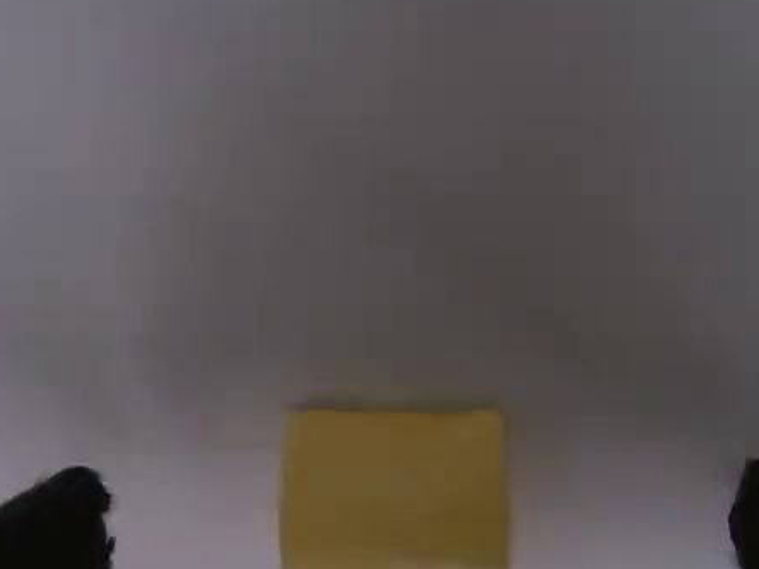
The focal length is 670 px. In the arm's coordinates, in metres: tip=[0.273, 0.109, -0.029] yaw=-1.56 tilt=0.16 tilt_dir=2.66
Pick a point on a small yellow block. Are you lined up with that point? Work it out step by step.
Small yellow block: at (395, 498)
Where the gripper would land: (424, 503)
Error right in the picture ~ -0.004 m
Error up in the picture ~ 0.001 m
Picture right, in the arm's axes = (cos(yaw), sin(yaw)) = (cos(-1.56), sin(-1.56)) = (0.011, -1.000)
Picture up, in the arm's axes = (-sin(yaw), cos(yaw)) = (1.000, 0.011)
Move = error right * picture right + error up * picture up = -0.004 * (0.011, -1.000) + 0.001 * (1.000, 0.011) = (0.001, 0.004) m
Goal = tip + move = (0.273, 0.109) + (0.001, 0.004) = (0.274, 0.113) m
Length of the move = sqrt(0.001**2 + 0.004**2) = 0.004 m
Lined up (within 0.02 m)? 0.004 < 0.02, so yes
